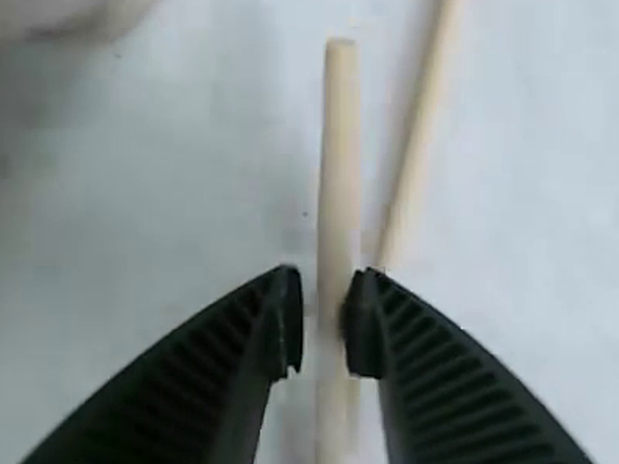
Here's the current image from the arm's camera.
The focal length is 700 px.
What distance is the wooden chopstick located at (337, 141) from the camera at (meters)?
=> 0.136 meters
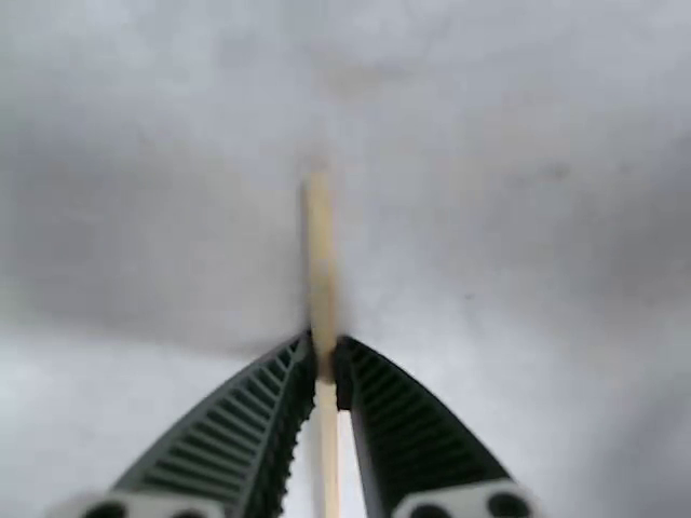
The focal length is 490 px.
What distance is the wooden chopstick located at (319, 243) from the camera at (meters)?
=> 0.102 meters
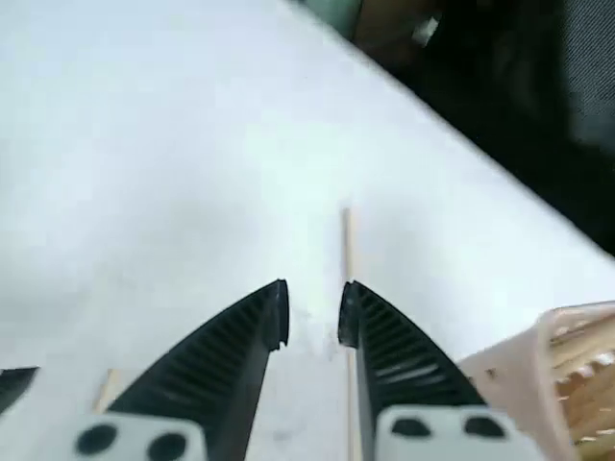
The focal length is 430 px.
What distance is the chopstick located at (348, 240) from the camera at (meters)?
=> 0.327 meters
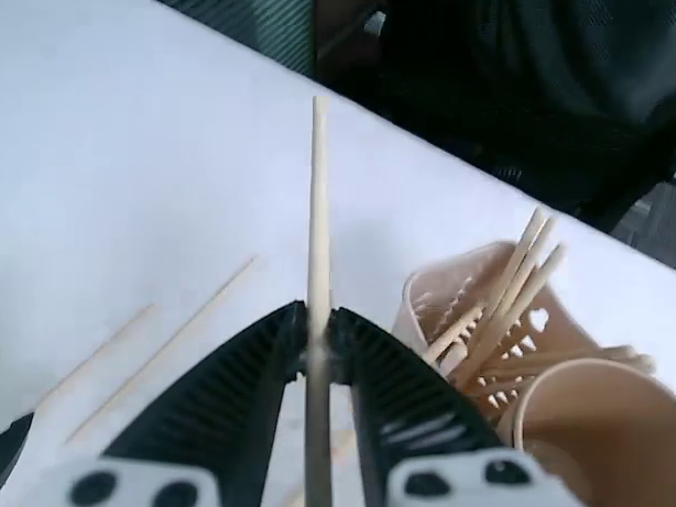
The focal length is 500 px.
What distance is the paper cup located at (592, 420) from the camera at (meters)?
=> 0.228 meters
